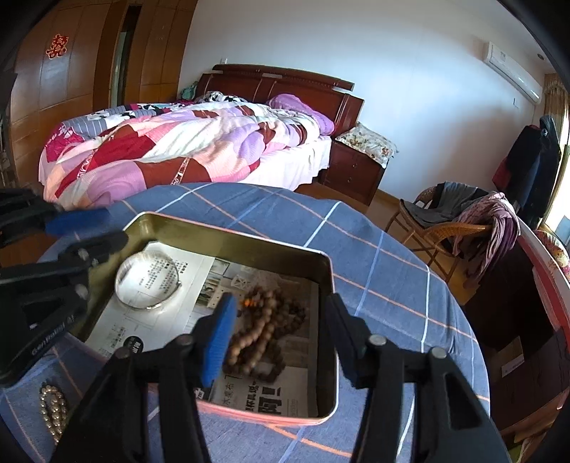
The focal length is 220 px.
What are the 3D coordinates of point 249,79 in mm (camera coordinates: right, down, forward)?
(-325, -1839, 1941)

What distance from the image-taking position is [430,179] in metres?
1.764

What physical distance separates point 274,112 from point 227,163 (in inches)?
47.19

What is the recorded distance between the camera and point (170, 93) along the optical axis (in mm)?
2473

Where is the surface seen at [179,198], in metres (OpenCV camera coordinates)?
(-0.140, -0.063, 0.285)

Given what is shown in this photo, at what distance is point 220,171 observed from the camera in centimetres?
61.5

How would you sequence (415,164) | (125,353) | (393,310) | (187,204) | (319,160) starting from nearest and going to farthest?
(125,353), (393,310), (187,204), (319,160), (415,164)

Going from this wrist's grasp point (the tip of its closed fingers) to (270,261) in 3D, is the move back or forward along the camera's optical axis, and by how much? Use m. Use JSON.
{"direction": "forward", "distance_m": 0.088}

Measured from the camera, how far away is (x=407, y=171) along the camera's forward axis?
6.101 feet

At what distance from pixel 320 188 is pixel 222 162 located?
1437 mm

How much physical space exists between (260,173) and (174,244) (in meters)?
0.739

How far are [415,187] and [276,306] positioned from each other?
2.327m

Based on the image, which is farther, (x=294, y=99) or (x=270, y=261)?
(x=294, y=99)

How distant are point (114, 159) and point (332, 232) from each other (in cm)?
74.0

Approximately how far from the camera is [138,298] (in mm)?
166

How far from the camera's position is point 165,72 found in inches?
84.63

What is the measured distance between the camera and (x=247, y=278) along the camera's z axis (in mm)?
215

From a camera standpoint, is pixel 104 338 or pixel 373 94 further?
pixel 373 94

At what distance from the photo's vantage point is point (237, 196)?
1.035 ft

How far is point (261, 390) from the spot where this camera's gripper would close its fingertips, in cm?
7.2

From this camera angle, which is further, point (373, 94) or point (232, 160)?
point (373, 94)

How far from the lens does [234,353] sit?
0.442 feet

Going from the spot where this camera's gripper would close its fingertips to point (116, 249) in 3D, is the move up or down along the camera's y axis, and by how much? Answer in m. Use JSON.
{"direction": "up", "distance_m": 0.032}

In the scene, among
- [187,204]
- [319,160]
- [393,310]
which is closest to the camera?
[393,310]

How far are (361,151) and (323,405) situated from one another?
1921 mm

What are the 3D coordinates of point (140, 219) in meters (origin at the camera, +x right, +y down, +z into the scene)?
(-0.139, -0.024, 0.188)

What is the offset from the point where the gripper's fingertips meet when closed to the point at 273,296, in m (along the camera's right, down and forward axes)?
(-0.005, 0.007, 0.048)
